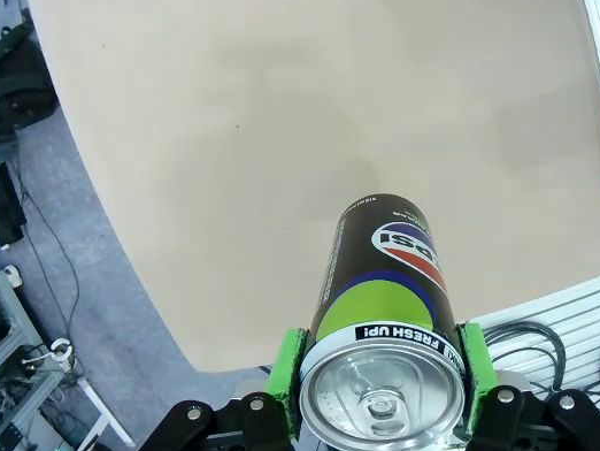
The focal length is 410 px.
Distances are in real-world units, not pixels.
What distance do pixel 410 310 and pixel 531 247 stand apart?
30.4 cm

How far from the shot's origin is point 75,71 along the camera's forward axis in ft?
1.17

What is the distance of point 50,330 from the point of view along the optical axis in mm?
1745

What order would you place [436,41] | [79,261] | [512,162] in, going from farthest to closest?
[79,261]
[512,162]
[436,41]

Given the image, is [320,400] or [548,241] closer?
[320,400]

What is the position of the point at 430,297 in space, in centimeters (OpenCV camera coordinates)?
(4.4, 2.4, 13.3)

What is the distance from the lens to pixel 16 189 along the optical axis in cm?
148.2

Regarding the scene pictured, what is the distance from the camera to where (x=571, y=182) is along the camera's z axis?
0.33 m

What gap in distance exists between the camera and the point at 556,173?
0.33 metres

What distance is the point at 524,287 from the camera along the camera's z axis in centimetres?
37.6

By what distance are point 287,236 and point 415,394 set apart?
285 millimetres

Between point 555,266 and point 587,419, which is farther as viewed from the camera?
point 555,266

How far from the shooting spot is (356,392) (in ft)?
0.39

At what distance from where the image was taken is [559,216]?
1.125 feet

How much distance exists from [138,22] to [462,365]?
1.215ft

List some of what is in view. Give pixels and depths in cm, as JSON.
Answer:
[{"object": "can", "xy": [386, 319], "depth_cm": 11.8}]

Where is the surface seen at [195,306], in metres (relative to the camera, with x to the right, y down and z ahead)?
(-0.116, 0.089, 0.445)

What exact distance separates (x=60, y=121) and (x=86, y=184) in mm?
263
